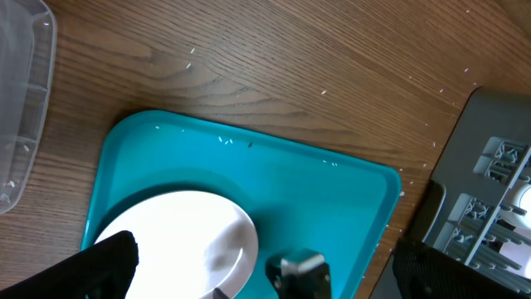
Query: Left or right: which way must the jaws travel to line up with the teal tray near (x=316, y=195)?
Result: right
Query: Camera-to-teal tray near (x=316, y=195) range?
Result: 0.374 metres
Query: Is the small plate near (x=192, y=229) at a distance of less than 0.33 metres from the tips of the gripper fingers?
Result: yes
